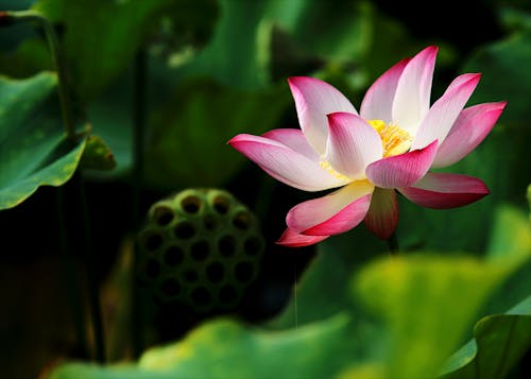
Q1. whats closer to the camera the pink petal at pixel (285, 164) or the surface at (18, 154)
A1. pink petal at pixel (285, 164)

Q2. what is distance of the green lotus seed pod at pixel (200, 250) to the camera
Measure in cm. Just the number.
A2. 100.5

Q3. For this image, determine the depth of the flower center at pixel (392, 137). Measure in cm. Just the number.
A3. 92.3

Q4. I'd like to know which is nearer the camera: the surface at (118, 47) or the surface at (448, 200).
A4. surface at (448, 200)

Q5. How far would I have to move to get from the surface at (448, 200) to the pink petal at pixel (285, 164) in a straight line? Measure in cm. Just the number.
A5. 10.9

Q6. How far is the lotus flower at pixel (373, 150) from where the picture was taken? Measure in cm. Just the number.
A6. 83.6

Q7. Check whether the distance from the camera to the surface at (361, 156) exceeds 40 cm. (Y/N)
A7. Y

